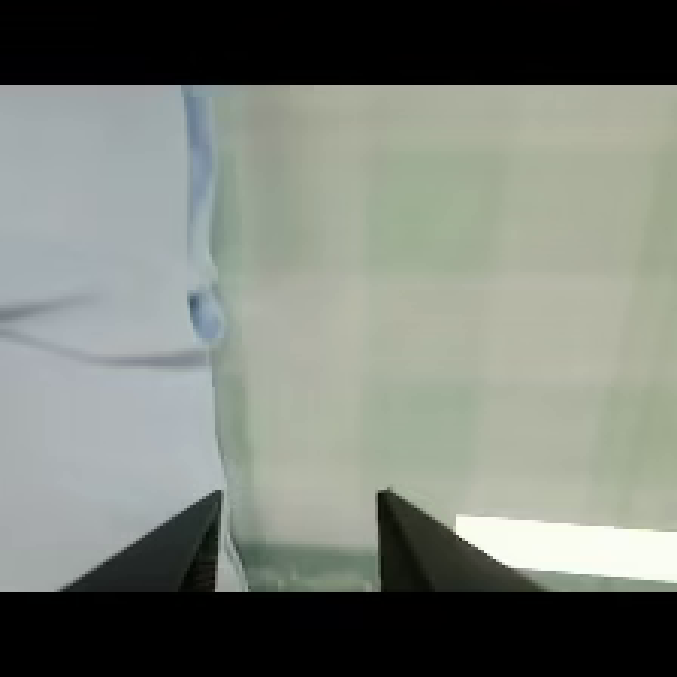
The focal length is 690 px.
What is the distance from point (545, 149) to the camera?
21.1 centimetres

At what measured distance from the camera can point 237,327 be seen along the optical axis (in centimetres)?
25.2

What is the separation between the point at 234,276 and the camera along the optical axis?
24.3cm

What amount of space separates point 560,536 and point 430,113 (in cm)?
17.1

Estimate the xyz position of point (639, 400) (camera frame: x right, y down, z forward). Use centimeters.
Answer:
(12.2, 0.9, 24.5)

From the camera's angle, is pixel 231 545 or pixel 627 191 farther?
pixel 231 545

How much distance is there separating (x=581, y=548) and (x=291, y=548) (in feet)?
0.386

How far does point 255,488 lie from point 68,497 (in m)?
0.084

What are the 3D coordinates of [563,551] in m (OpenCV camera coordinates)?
(0.108, 0.071, 0.279)

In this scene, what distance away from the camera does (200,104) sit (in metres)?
0.218

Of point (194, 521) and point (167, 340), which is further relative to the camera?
point (167, 340)

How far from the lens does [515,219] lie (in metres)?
0.221

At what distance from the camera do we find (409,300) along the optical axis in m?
0.239

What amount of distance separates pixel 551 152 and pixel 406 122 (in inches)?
1.77

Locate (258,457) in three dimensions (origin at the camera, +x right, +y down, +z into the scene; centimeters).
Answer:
(-1.4, 3.3, 27.8)

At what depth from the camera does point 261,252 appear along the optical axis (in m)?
0.238

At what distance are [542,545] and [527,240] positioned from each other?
128 millimetres

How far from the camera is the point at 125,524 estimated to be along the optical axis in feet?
0.995

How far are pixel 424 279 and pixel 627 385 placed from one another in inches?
3.19

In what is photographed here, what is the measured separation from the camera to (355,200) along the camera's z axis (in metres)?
0.225
